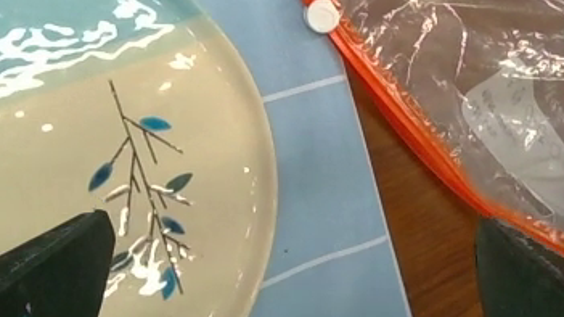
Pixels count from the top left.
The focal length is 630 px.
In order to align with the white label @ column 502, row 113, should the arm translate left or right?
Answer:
To reach the white label, the hand has to go right.
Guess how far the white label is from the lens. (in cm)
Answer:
The white label appears at a camera distance of 33.3 cm.
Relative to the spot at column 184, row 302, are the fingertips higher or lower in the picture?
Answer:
The fingertips are higher in the picture.
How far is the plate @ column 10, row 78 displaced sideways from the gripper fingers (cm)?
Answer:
The lateral shift required before the jaws line up with the plate is 10.9 cm left.
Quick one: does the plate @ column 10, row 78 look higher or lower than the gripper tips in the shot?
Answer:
The plate @ column 10, row 78 is higher in the shot.
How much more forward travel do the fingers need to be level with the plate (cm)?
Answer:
Measured along the approach axis, the fingertips are short of the plate by 8.9 cm.
